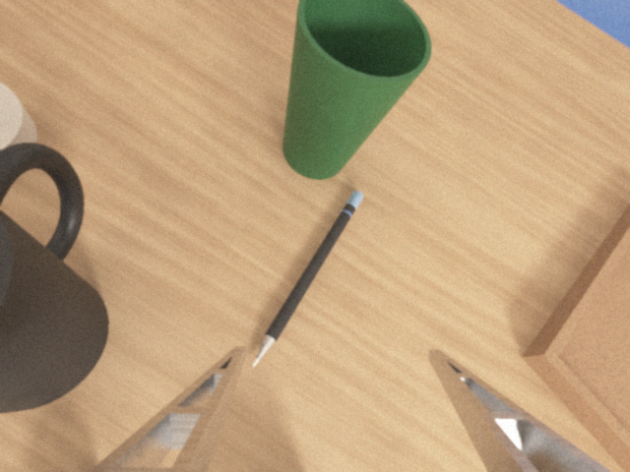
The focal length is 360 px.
Input: Is the target, the pen at x=308, y=275, left or right of where the fingers are?
A. left
B. right
Output: A. left
Input: Seen from my wrist camera, is the pen at x=308, y=275 above or below my line, and how far, in centimetres?
Output: up by 1.3 cm
Input: Report the distance the cup at x=341, y=92 lies ahead of the fingertips along the gripper's heading.
A. 0.4 cm
B. 1.8 cm
C. 3.9 cm
D. 0.8 cm
Output: C. 3.9 cm
Input: In a straight line, how far is the mug at x=44, y=293 from the fingertips?
A. 23.5 cm
B. 10.9 cm
Output: B. 10.9 cm
